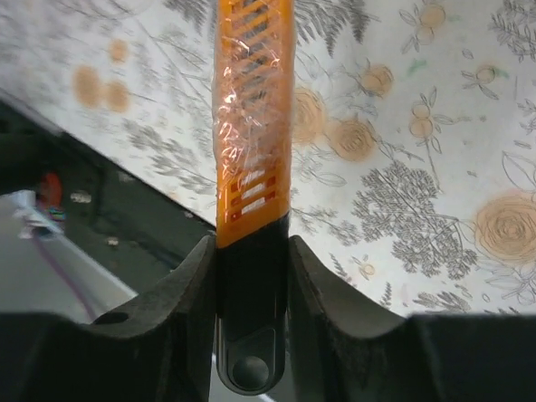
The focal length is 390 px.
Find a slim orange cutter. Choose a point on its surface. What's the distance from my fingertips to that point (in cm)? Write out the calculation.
Where the fingertips would meet: pixel (252, 242), depth ~ 14.9 cm
Slim orange cutter: pixel (254, 23), depth ~ 11.7 cm
Ahead = object depth - fingertip depth = 11.7 - 14.9 = -3.2 cm
Right of the fingertips ~ 0.1 cm
Down from the fingertips ~ -7.0 cm
Total distance = sqrt(ahead**2 + right**2 + down**2) = sqrt((-3.2)**2 + 0.1**2 + (-7.0)**2) = 7.7 cm
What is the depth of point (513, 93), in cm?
20.4
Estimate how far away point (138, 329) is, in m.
0.062
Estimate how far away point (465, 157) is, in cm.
22.4
